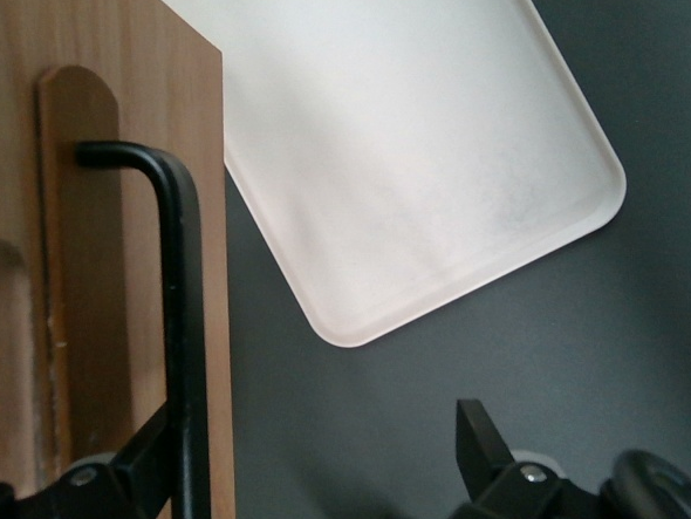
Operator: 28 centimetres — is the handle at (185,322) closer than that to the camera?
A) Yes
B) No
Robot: A
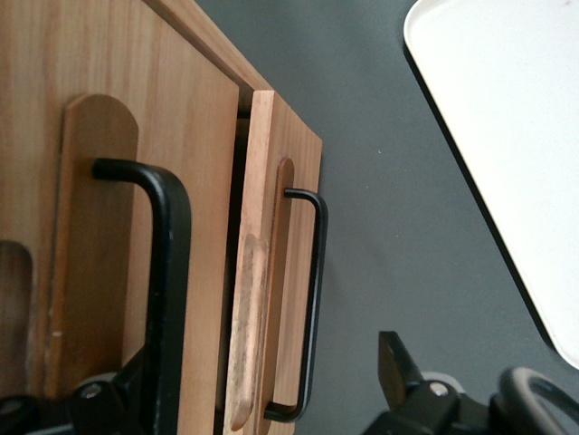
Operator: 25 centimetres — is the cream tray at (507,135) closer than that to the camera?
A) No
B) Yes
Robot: A
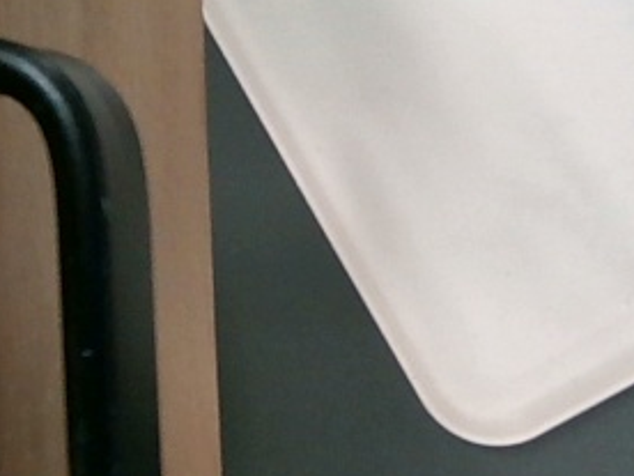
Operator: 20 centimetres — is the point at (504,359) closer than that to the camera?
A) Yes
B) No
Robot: B
